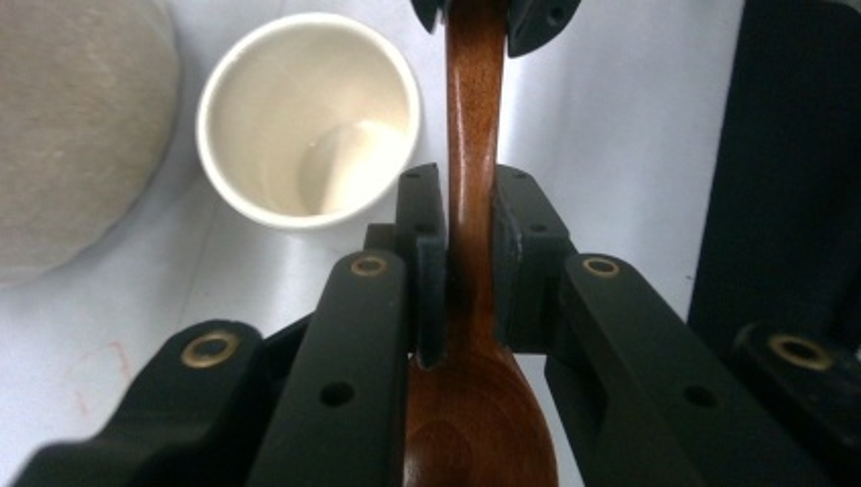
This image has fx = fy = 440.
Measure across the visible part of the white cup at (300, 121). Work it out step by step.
Physical span ≈ 6.2 cm
Edge pixels: (197, 121), (419, 121)
Span in pixels = 419 - 197 = 222 px
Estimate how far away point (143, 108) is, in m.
0.161
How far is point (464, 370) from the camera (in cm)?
9.7
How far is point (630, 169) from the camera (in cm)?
18.3
